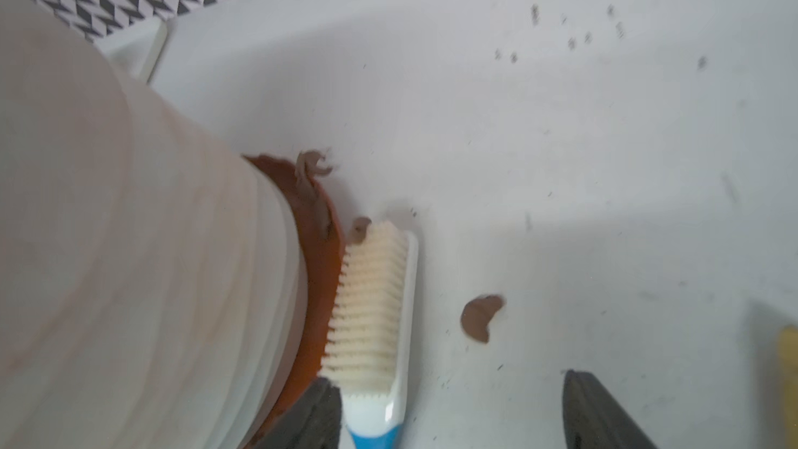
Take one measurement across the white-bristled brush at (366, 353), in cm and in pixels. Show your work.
Physical span ≈ 4.1 cm
Opposite edges: (325, 350), (408, 357)
Span in pixels = sqrt((408 - 325)^2 + (357 - 350)^2) = 83 px
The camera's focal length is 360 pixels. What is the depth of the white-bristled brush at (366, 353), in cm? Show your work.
Depth = focal length * physical span / span in pixels = 360 * 4.1 / 83 = 17.8 cm
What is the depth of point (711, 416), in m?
0.14
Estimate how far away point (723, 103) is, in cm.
19.7
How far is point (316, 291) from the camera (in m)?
0.21
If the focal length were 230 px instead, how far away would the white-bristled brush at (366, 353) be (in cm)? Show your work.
Depth = focal length * physical span / span in pixels = 230 * 4.1 / 83 = 11.4 cm
